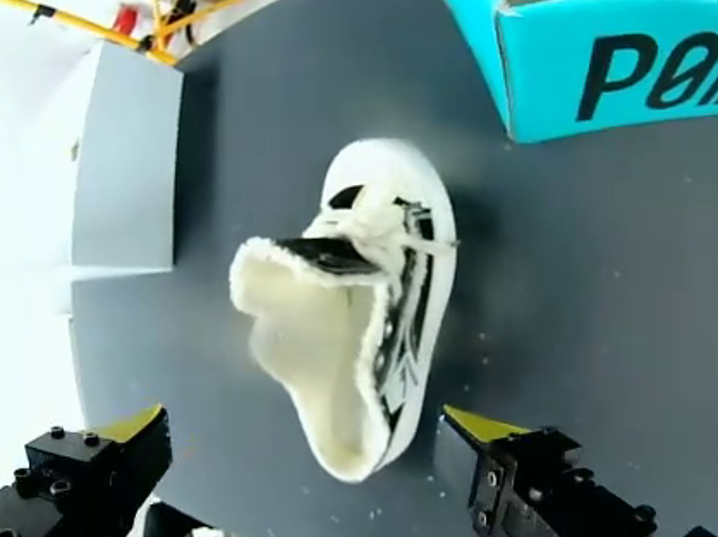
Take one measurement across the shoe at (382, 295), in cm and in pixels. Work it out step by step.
Actual size ≈ 15.4 cm
Endpoints: (263, 369), (454, 252)
Apparent size = sqrt((454 - 263)^2 + (369 - 252)^2) = 224 px
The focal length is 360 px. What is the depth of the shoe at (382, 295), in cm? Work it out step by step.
Depth = focal length * actual size / apparent size = 360 * 15.4 / 224 = 24.8 cm
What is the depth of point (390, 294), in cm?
20.2
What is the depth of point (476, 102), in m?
0.24
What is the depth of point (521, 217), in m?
0.23
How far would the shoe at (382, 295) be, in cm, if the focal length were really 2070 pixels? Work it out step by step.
Depth = focal length * actual size / apparent size = 2070 * 15.4 / 224 = 142.3 cm
